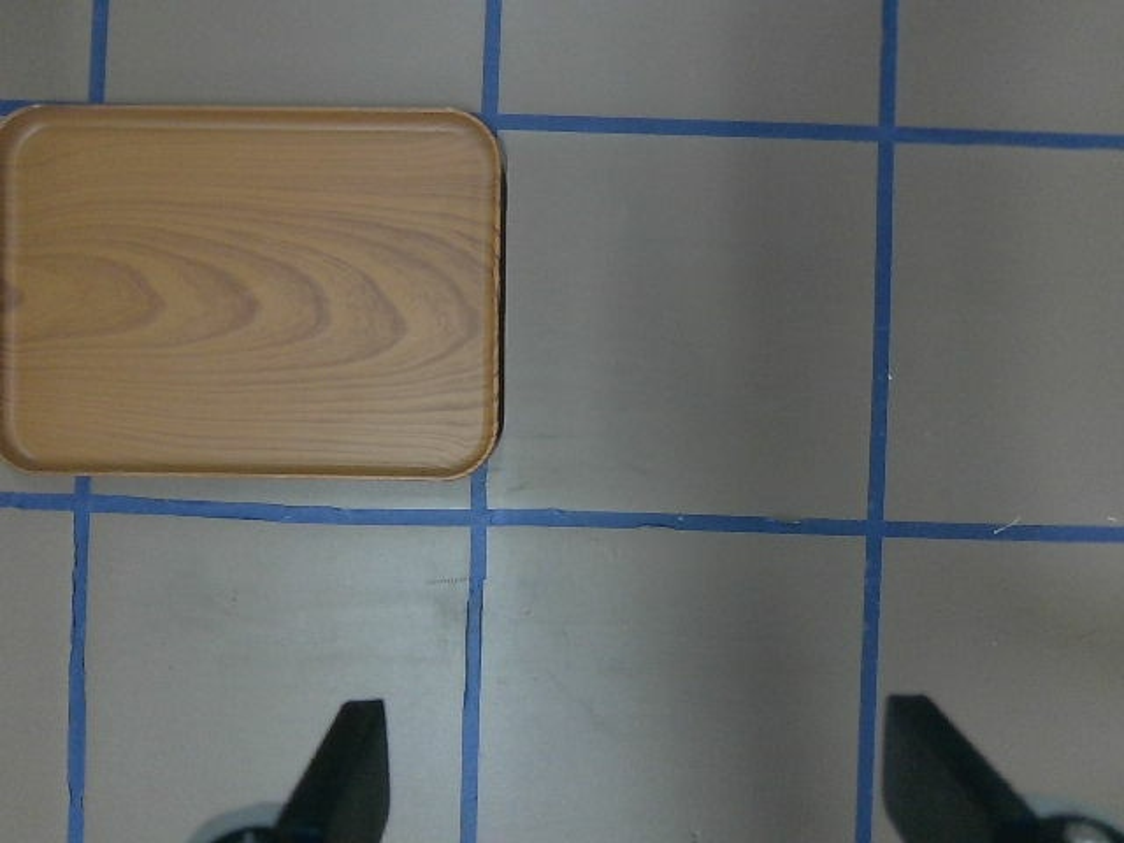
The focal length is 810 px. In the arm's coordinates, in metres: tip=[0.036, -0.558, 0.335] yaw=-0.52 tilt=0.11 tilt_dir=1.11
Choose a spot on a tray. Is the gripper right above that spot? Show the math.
Tray: pixel (248, 290)
Spot straight below the gripper: (591, 519)
Offset right in the image ≈ -0.209 m
Offset up in the image ≈ 0.143 m
Image right, in the arm's axes = (cos(yaw), sin(yaw)) = (cos(-0.52), sin(-0.52)) = (0.868, -0.497)
Image up, in the arm's axes = (-sin(yaw), cos(yaw)) = (0.497, 0.868)
Move = offset right × image right + offset up × image up = -0.209 × (0.868, -0.497) + 0.143 × (0.497, 0.868) = (-0.110, 0.228) m
Target = tip + move = (0.036, -0.558) + (-0.110, 0.228) = (-0.074, -0.330) m
Length of the move = √((-0.110)² + 0.228²) = 0.253 m
Lined up (within 0.02 m)? 0.253 ≥ 0.02, so no
